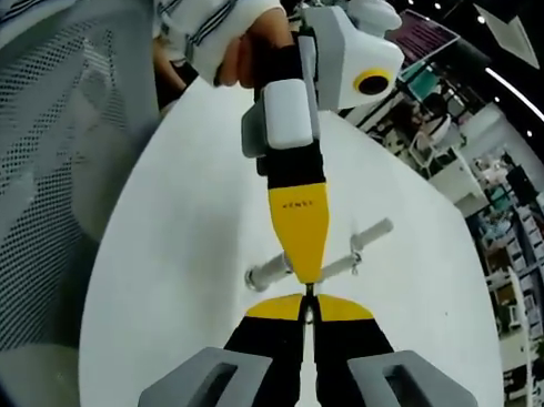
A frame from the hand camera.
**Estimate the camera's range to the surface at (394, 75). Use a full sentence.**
The z-distance from the camera to the surface at (394, 75) is 13.1 cm.

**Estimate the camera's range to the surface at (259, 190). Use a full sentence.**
The z-distance from the camera to the surface at (259, 190) is 28.9 cm.

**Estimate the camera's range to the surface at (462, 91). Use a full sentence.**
The z-distance from the camera to the surface at (462, 91) is 376.1 cm.

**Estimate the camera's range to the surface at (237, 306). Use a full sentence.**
The z-distance from the camera to the surface at (237, 306) is 20.0 cm.

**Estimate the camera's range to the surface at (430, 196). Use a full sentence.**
The z-distance from the camera to the surface at (430, 196) is 65.1 cm.

